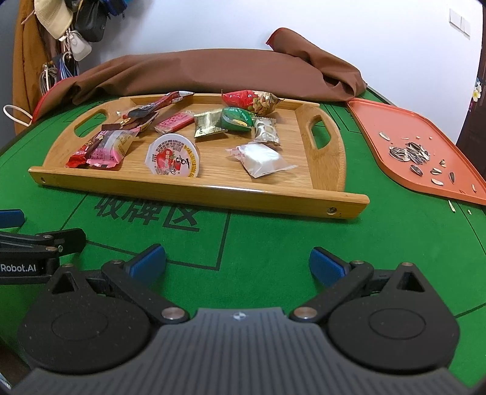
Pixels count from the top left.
Before I go further, how long is the nut pack?
77 mm end to end.
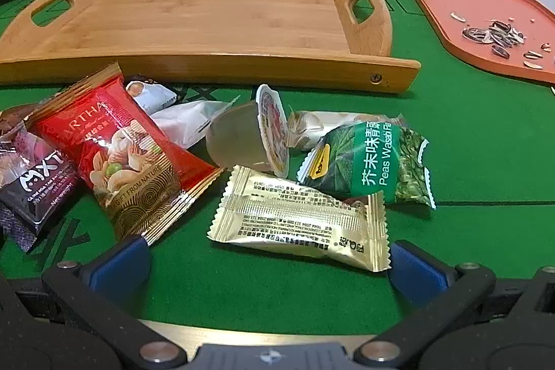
Before I go further, how long is the gold packet?
77 mm end to end.
